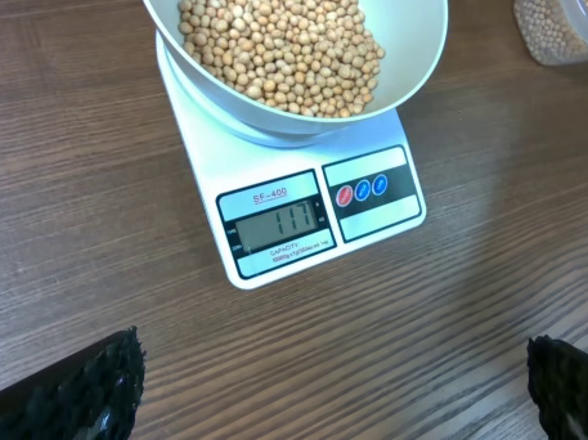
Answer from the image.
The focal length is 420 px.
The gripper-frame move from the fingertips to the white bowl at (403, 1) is 1 inch to the right, 3 inches up and 9 inches forward.
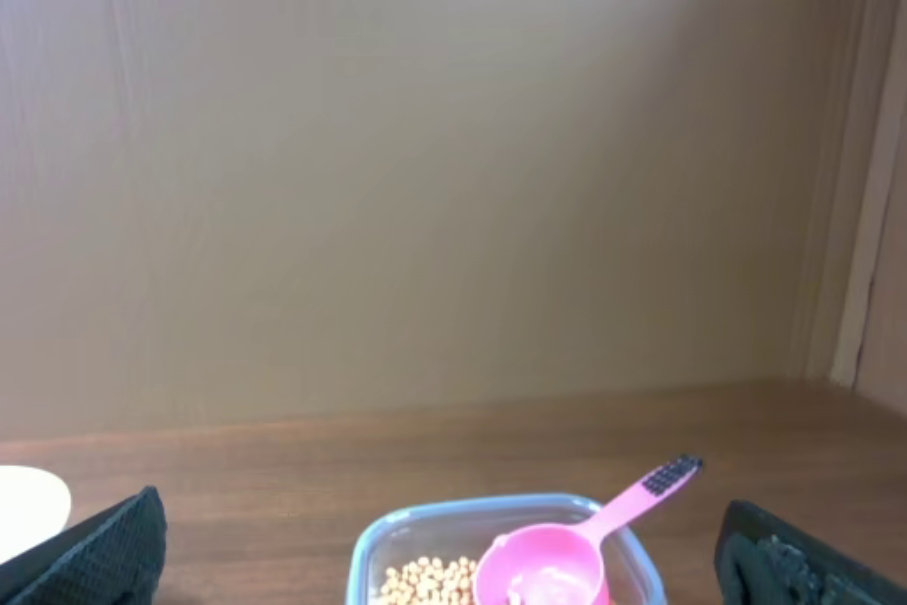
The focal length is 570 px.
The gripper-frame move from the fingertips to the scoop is 2 inches to the right, 8 inches down and 7 inches forward.
